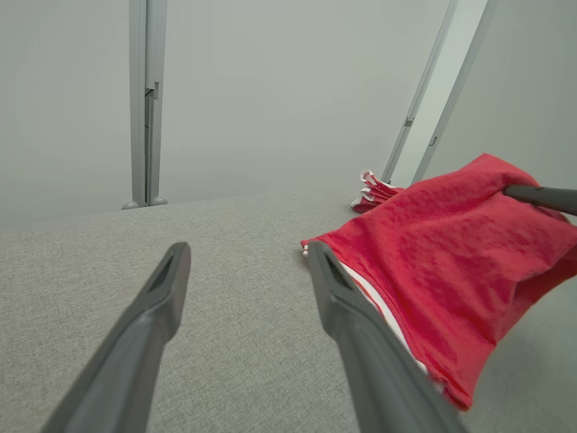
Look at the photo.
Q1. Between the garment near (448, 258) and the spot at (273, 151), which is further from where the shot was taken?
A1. The spot at (273, 151)

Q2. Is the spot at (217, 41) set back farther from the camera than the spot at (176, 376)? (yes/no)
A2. Yes

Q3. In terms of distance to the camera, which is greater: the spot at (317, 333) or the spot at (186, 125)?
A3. The spot at (186, 125)

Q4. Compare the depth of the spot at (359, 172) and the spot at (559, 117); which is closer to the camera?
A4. The spot at (559, 117)

